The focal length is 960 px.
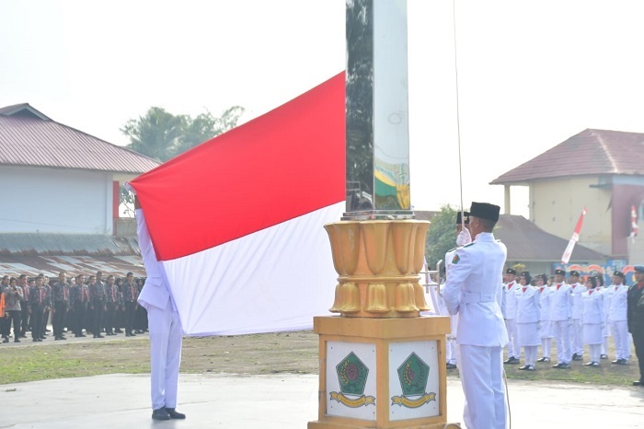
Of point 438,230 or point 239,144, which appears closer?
point 239,144

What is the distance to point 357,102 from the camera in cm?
644

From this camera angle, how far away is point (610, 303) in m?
18.9

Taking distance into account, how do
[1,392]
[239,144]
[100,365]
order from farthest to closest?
[100,365] > [1,392] > [239,144]

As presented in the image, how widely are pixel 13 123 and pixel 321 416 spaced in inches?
1353

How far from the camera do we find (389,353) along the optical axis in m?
6.01

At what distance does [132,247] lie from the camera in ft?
125

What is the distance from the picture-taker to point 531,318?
17.0 meters

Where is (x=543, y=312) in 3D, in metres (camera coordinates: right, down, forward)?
(4.14, 1.83, 17.98)

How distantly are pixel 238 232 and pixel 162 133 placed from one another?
5715 centimetres

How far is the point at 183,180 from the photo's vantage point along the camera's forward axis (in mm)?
8281

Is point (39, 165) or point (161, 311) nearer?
point (161, 311)

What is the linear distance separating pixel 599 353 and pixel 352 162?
41.2 ft

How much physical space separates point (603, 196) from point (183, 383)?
40.7 m

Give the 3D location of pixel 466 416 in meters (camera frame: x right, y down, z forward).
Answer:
(1.06, 1.47, 7.00)

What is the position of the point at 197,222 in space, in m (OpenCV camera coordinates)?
(-1.05, 0.07, 8.11)

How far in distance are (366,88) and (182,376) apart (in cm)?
796

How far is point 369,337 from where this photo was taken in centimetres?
602

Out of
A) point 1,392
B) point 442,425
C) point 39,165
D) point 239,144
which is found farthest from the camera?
point 39,165

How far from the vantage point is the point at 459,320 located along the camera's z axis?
22.7ft

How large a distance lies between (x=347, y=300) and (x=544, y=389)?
6640 millimetres

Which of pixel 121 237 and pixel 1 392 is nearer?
pixel 1 392

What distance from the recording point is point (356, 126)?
254 inches
